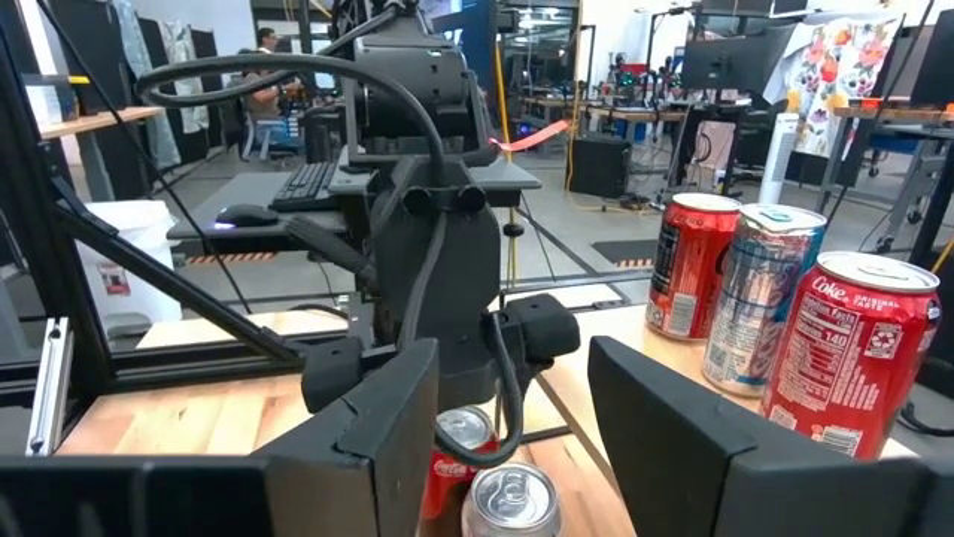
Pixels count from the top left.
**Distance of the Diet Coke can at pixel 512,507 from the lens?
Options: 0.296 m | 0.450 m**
0.296 m

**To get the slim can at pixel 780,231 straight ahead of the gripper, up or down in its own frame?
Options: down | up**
down

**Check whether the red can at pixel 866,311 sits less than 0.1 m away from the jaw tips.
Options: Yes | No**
No

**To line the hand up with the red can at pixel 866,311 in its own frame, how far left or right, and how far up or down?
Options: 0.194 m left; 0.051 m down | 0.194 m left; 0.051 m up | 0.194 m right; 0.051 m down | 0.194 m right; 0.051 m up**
0.194 m right; 0.051 m down

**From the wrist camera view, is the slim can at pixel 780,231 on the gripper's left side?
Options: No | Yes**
No

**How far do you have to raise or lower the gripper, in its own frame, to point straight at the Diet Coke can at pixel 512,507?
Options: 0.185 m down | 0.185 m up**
0.185 m down

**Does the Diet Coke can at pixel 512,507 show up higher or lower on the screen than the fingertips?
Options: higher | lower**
lower

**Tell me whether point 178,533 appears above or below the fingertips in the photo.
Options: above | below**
below

